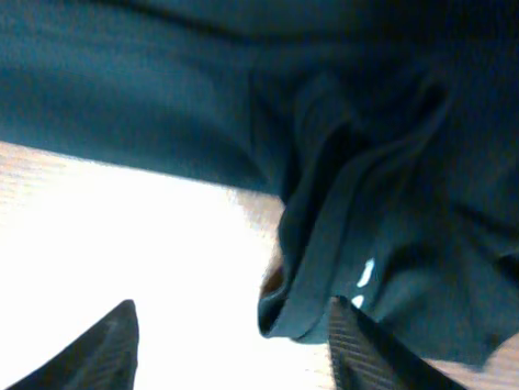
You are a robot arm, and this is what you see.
> Quick sanity check: is the cloth near x=382, y=110 closer than 5.3 cm to the end effector tips? (Y/N)
N
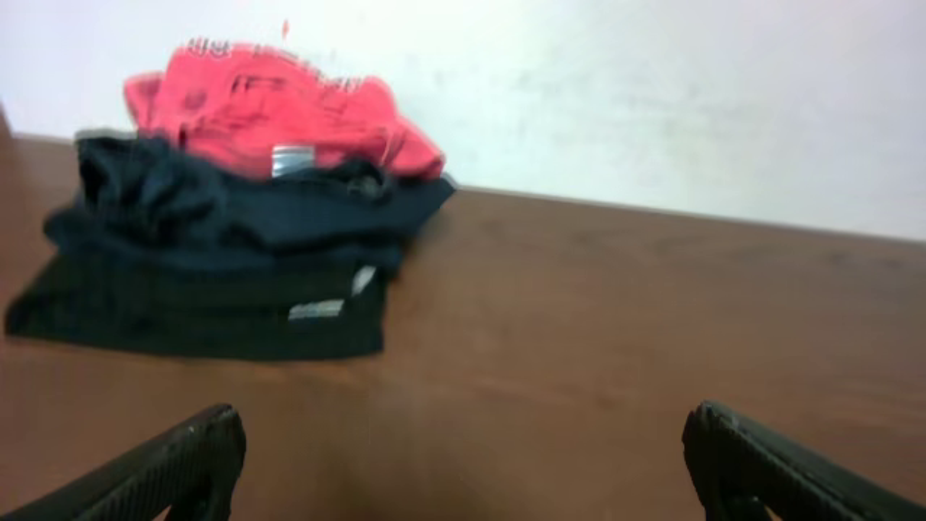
> Quick sanity check: is the cloth near x=236, y=102 closer than 60 cm to the end effector tips? (Y/N)
Y
